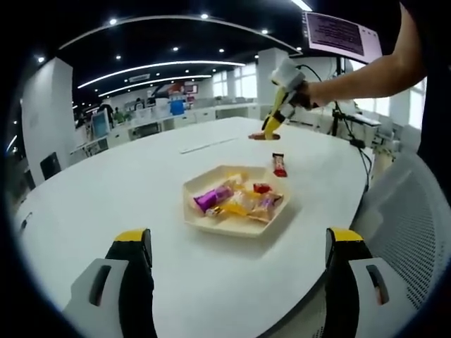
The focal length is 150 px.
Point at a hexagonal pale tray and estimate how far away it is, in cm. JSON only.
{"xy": [226, 224], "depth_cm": 24.0}
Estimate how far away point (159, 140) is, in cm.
81.2
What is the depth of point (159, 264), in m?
0.166
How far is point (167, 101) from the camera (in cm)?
219.7
